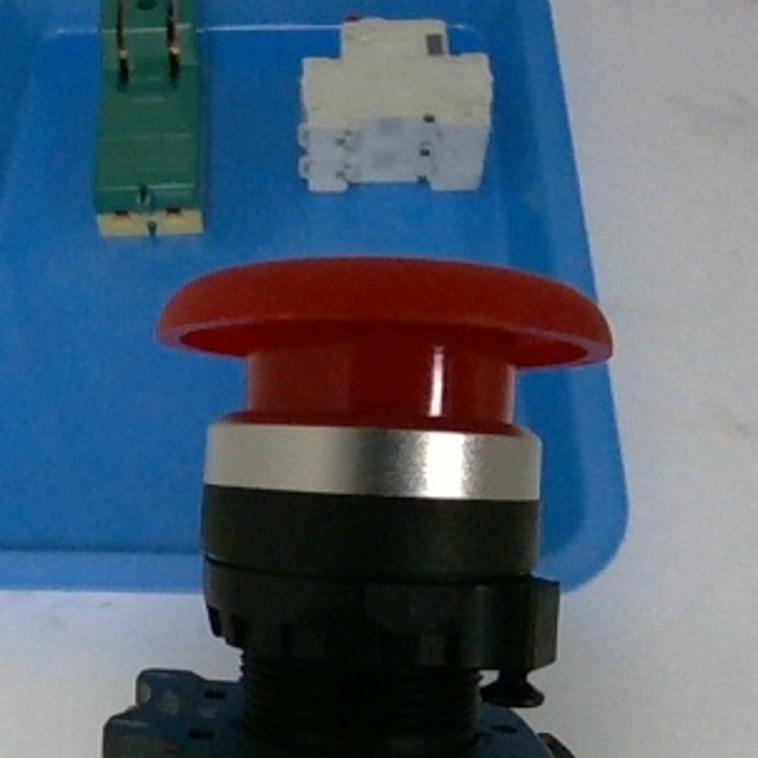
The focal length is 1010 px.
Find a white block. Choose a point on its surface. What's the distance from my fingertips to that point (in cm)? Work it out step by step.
Where the fingertips would meet: at (323, 730), depth ~ 10.2 cm
White block: at (392, 116), depth ~ 40.8 cm
Forward = object depth - fingertip depth = 40.8 - 10.2 = 30.6 cm
Right of the fingertips ~ 5.6 cm
Down from the fingertips ~ -18.6 cm
Straight-line distance = sqrt(forward**2 + right**2 + down**2) = sqrt(30.6**2 + 5.6**2 + (-18.6)**2) = 36.2 cm
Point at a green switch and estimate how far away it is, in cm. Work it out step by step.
Position in the image: (144, 116)
Edge pixels: (101, 89), (202, 89)
Size in the image = 202 - 101 = 101 px
True size ~ 4.4 cm
Depth = focal length * true size / size in the image = 1010 * 4.4 / 101 = 44.0 cm
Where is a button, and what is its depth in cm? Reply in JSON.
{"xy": [367, 631], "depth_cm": 7.6}
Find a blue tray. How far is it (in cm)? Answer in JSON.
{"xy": [36, 405], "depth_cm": 39.7}
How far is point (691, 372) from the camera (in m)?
0.385
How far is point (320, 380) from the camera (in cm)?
8.1
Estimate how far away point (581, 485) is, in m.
0.330
